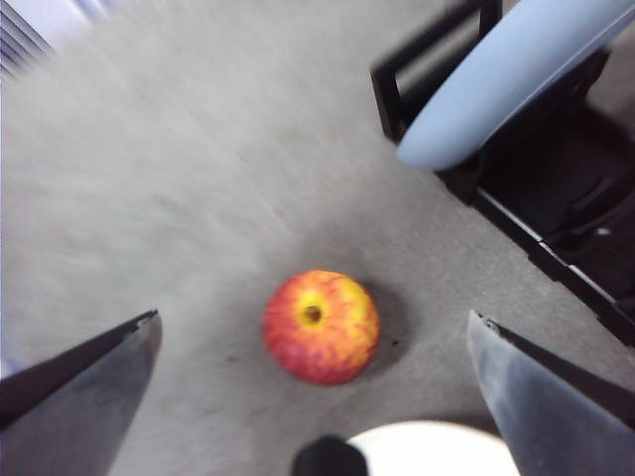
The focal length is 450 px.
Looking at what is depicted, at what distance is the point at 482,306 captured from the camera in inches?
11.85

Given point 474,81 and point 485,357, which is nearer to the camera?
point 485,357

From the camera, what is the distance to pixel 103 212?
1.378ft

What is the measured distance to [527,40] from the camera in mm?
174

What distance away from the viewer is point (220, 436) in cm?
31.1

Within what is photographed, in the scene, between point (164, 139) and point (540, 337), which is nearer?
point (540, 337)

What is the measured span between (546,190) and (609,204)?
0.039 metres

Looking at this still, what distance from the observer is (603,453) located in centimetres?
6.7

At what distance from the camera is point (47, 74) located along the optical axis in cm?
53.2

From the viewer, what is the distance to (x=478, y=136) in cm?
23.5

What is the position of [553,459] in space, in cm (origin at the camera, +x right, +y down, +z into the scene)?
(4.0, 3.9, 7.8)

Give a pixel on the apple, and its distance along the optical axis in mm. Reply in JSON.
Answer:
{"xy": [320, 324], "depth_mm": 260}

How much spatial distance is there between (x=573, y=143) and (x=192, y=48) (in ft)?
1.257

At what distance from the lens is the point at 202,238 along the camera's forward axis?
0.380 meters

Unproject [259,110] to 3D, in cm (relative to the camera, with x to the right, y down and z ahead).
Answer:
(-6.2, -11.9, 42.2)

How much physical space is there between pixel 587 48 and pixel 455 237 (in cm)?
15.5

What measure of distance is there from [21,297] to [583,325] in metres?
0.452

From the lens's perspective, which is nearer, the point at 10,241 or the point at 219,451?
the point at 219,451
